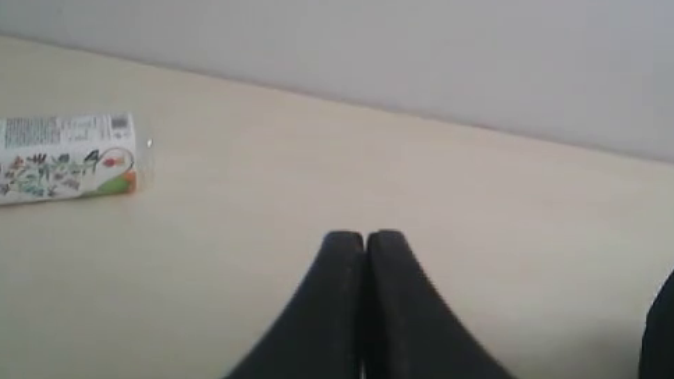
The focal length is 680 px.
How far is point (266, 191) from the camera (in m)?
0.622
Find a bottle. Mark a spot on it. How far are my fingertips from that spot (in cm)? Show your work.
Where the fingertips would meet: at (358, 271), depth ~ 12.0 cm
Bottle: at (18, 159), depth ~ 53.4 cm
Ahead = object depth - fingertip depth = 53.4 - 12.0 = 41.4 cm
Right of the fingertips ~ -26.4 cm
Down from the fingertips ~ 2.3 cm
Straight-line distance = sqrt(ahead**2 + right**2 + down**2) = sqrt(41.4**2 + (-26.4)**2 + 2.3**2) = 49.2 cm
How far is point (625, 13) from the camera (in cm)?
69.3
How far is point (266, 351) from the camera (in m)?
0.079
